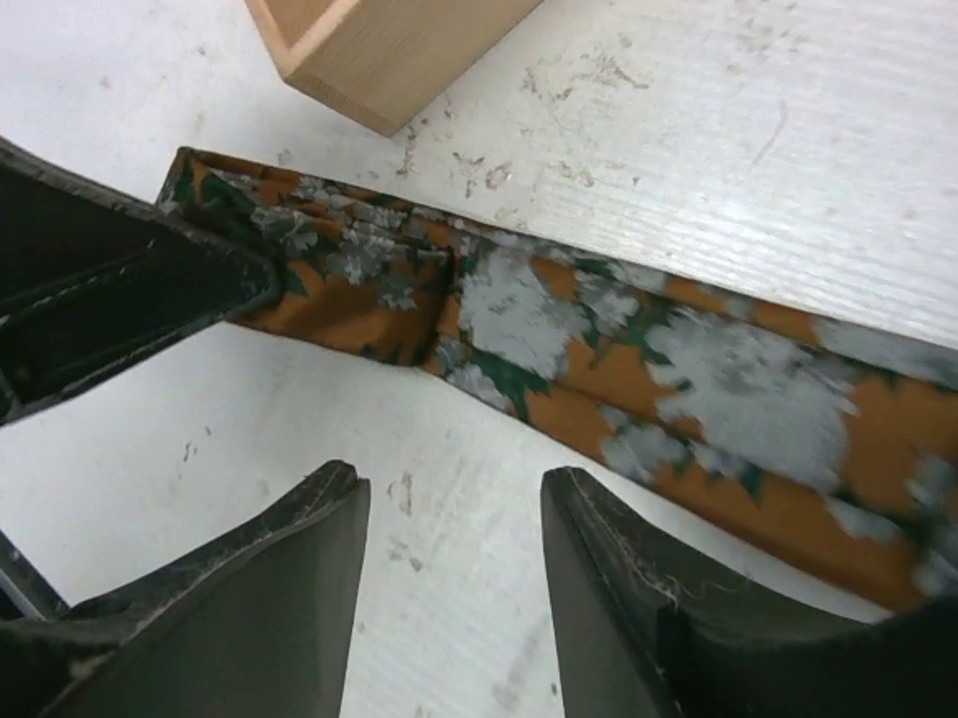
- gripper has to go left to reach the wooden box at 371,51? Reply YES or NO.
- YES
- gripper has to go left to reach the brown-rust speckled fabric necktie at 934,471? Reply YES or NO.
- NO
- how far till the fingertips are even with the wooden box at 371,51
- 136 millimetres or so.
